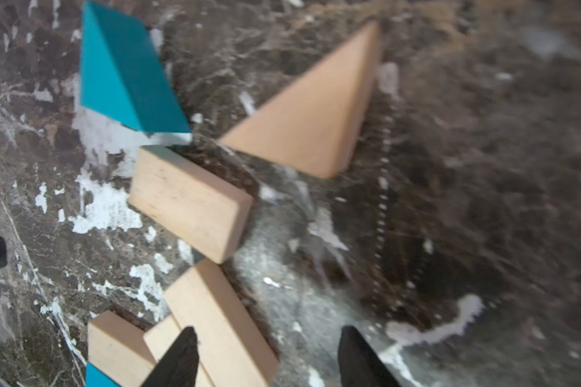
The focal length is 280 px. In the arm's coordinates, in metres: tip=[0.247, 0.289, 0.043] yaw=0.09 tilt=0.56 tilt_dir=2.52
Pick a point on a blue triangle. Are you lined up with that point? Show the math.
Blue triangle: at (126, 89)
Where the gripper would land: (298, 301)
Offset right in the picture ≈ -0.062 m
Offset up in the picture ≈ 0.085 m
Picture right, in the arm's axes = (cos(yaw), sin(yaw)) = (cos(0.09), sin(0.09)) = (0.996, 0.090)
Picture up, in the arm's axes = (-sin(yaw), cos(yaw)) = (-0.090, 0.996)
Move = offset right × picture right + offset up × picture up = -0.062 × (0.996, 0.090) + 0.085 × (-0.090, 0.996) = (-0.069, 0.079) m
New position = tip + move = (0.247, 0.289) + (-0.069, 0.079) = (0.178, 0.368) m
Distance to move = √((-0.069)² + 0.079²) = 0.105 m
Lined up (within 0.02 m)? 0.105 ≥ 0.02, so no
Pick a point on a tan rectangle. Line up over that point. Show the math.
Tan rectangle: at (183, 196)
Where the gripper would land: (298, 301)
Offset right in the picture ≈ -0.048 m
Offset up in the picture ≈ 0.043 m
Picture right, in the arm's axes = (cos(yaw), sin(yaw)) = (cos(0.09), sin(0.09)) = (0.996, 0.090)
Picture up, in the arm's axes = (-sin(yaw), cos(yaw)) = (-0.090, 0.996)
Move = offset right × picture right + offset up × picture up = -0.048 × (0.996, 0.090) + 0.043 × (-0.090, 0.996) = (-0.052, 0.039) m
New position = tip + move = (0.247, 0.289) + (-0.052, 0.039) = (0.195, 0.328) m
Distance to move = √((-0.052)² + 0.039²) = 0.065 m
Already lined up (within 0.02 m)? 0.065 ≥ 0.02, so no
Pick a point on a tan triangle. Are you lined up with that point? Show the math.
Tan triangle: at (300, 131)
Where the gripper would land: (298, 301)
Offset right in the picture ≈ 0.011 m
Offset up in the picture ≈ 0.066 m
Picture right, in the arm's axes = (cos(yaw), sin(yaw)) = (cos(0.09), sin(0.09)) = (0.996, 0.090)
Picture up, in the arm's axes = (-sin(yaw), cos(yaw)) = (-0.090, 0.996)
Move = offset right × picture right + offset up × picture up = 0.011 × (0.996, 0.090) + 0.066 × (-0.090, 0.996) = (0.005, 0.067) m
New position = tip + move = (0.247, 0.289) + (0.005, 0.067) = (0.252, 0.356) m
Distance to move = √(0.005² + 0.067²) = 0.067 m
Lined up (within 0.02 m)? 0.067 ≥ 0.02, so no
